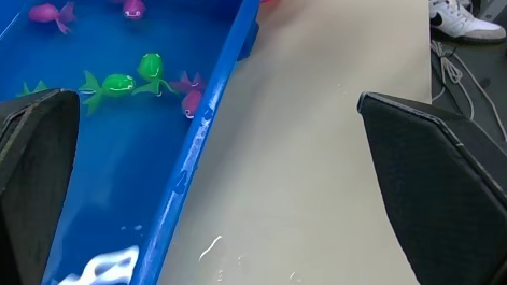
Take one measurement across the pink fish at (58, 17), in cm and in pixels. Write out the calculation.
Physical size ≈ 3.3 cm
Edges: (31, 19), (74, 17)
Size in the image = √((74 − 31)² + (19 − 17)²) = 43 px
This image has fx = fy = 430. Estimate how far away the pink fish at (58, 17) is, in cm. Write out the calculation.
Depth = focal length × physical size / size in the image = 430 × 3.3 / 43 = 33.0 cm
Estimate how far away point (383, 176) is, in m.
0.091
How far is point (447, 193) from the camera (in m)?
0.069
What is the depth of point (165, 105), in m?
0.306
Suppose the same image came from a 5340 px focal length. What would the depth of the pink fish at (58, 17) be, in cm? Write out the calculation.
Depth = focal length × physical size / size in the image = 5340 × 3.3 / 43 = 409.8 cm
